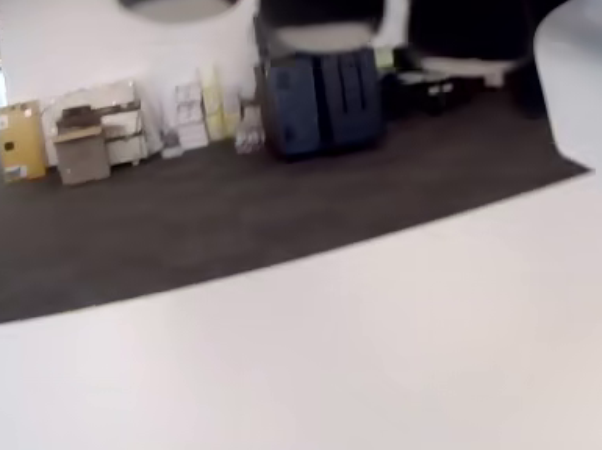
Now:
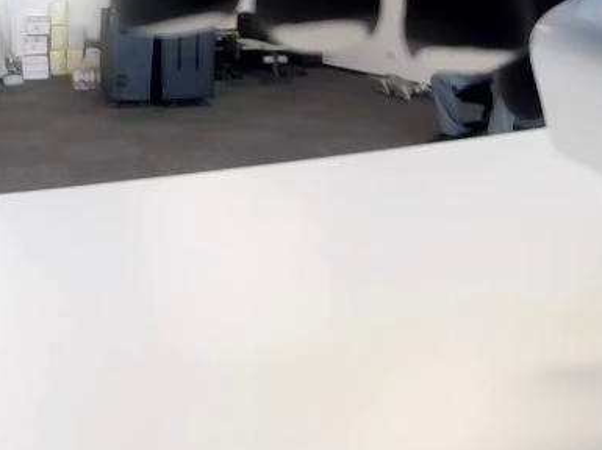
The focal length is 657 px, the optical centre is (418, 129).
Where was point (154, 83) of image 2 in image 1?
[322, 131]
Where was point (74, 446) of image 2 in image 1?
out of view
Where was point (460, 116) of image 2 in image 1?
out of view
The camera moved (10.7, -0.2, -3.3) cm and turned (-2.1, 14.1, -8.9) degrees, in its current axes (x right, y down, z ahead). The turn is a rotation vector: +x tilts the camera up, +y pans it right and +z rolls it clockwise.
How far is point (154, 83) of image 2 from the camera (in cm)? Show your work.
Match in image 1: (322, 131)
Lens distortion: too large to triangulate
Estimated depth: about 450.2 cm
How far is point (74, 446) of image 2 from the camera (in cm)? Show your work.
Match in image 1: out of view, so can't triangulate
Estimated depth: about 20.5 cm
